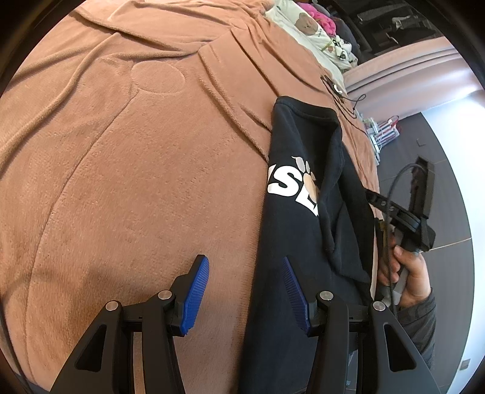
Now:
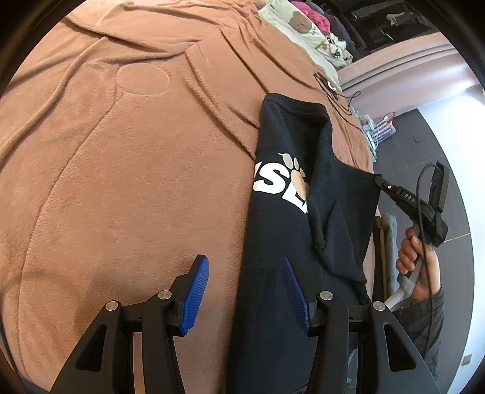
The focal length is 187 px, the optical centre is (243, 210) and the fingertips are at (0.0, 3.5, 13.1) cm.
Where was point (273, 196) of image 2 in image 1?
[287, 198]
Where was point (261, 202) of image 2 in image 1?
[275, 204]
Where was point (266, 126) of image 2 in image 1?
[279, 129]
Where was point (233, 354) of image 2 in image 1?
[246, 353]
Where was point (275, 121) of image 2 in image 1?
[287, 124]
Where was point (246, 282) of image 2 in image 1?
[260, 283]
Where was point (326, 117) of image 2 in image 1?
[336, 121]
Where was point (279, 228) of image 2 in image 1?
[292, 230]
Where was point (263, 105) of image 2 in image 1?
[275, 108]
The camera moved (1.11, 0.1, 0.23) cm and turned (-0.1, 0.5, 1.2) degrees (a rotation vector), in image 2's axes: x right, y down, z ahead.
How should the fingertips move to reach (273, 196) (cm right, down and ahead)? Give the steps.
Match in image 1: (287, 198)
Lens distortion: small
With the camera's turn undone = (287, 198) rotated by (0.1, -0.5, -1.2) degrees = (285, 197)
Disparity in x = 285 - 273 = 12 px
Pixels from centre = 285 - 243 = 42 px
Depth = (focal length · move right - pixels from centre · move ahead) / disparity = (187 · 1.11 - 42 · 0.23) / 12 = (207.57 - 9.66) / 12 = 197.91 / 12 = 16.5 cm
Right of the camera = (x - centre x) · depth / focal length = (273 - 243) · 16.5 / 187 = 2.6 cm
Down from the camera = (y - centre y) · depth / focal length = (196 - 210) · 16.5 / 187 = -1.2 cm
From the fingertips = (right, down, depth) - fingertips = (2.6, -1.2, 16.5) - (0.0, 3.5, 13.1) = (2.6, -4.7, 3.4) cm
Is that point where the fingertips would close? no
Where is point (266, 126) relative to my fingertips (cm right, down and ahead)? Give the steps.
Match in image 1: (279, 129)
Lens distortion: small
With the camera's turn undone = (279, 129) rotated by (0.1, -0.5, -1.2) degrees = (276, 128)
Disparity in x = 276 - 266 = 10 px
Pixels from centre = 276 - 243 = 33 px
Depth = (focal length · move right - pixels from centre · move ahead) / disparity = (187 · 1.11 - 33 · 0.23) / 10 = (207.57 - 7.59) / 10 = 199.98 / 10 = 20.0 cm
Right of the camera ≈ 2.7 cm
Down from the camera ≈ -9.7 cm
From the fingertips = (right, down, depth) - fingertips = (2.7, -9.7, 20.0) - (0.0, 3.5, 13.1) = (2.7, -13.2, 6.9) cm
Is that point where the fingertips would close? no
